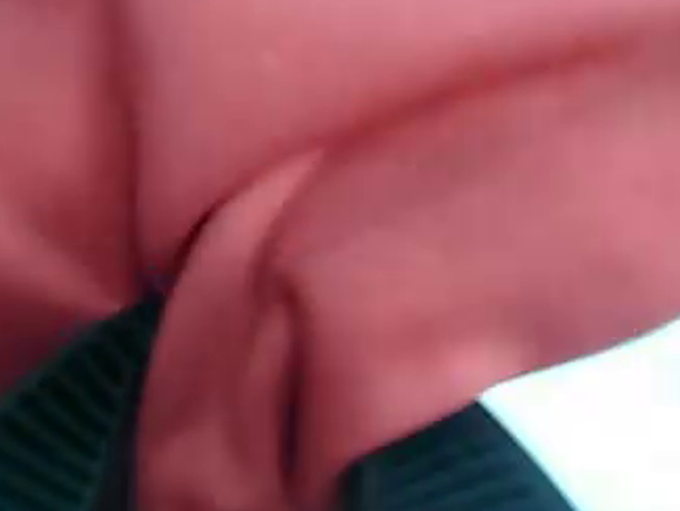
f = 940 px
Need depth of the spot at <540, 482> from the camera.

around 100 mm

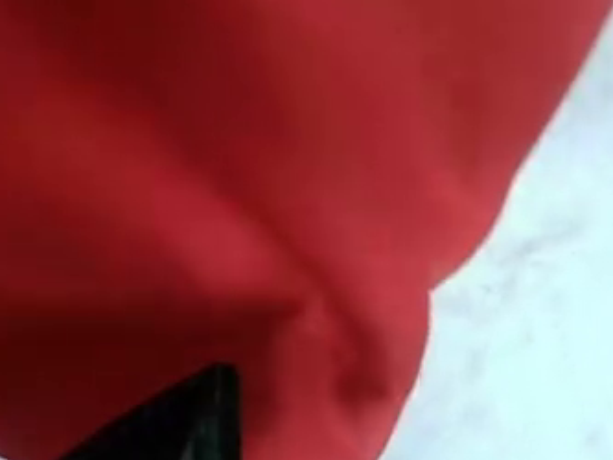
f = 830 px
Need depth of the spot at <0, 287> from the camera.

around 139 mm

